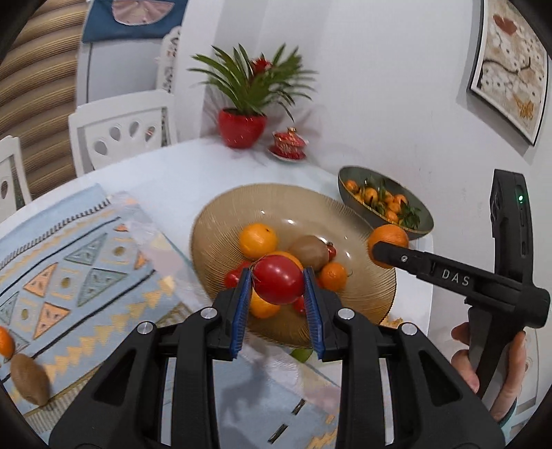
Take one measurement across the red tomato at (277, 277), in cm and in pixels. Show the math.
Actual span ~ 3.2 cm
Opposite edges: (275, 251), (280, 305)
Span in the image = sqrt((280 - 275)**2 + (305 - 251)**2) = 54 px
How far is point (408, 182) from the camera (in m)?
0.519
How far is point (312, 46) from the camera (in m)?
0.487
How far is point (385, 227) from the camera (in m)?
0.192
